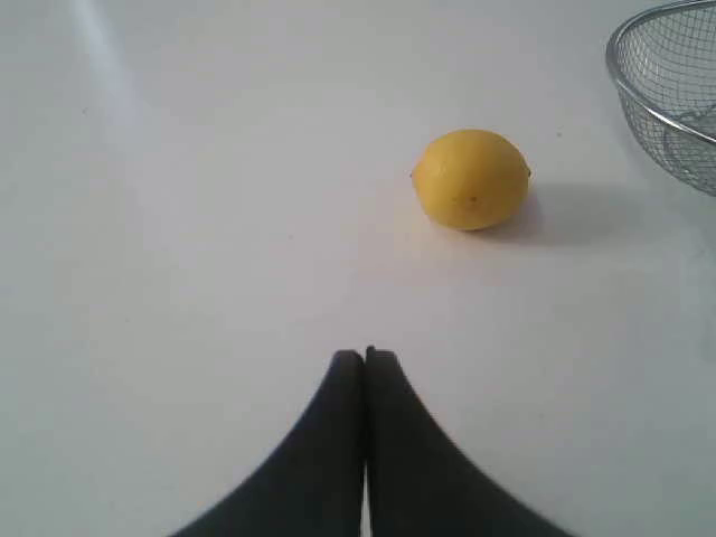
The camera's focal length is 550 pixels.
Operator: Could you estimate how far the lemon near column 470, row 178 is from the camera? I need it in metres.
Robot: 0.281 m
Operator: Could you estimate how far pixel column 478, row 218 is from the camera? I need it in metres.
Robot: 0.297 m
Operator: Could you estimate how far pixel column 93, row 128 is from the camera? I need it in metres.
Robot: 0.419 m
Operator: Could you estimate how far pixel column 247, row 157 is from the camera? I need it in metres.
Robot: 0.384 m
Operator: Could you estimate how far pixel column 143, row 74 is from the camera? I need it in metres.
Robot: 0.478 m
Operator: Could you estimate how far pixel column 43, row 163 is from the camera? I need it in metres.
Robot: 0.387 m
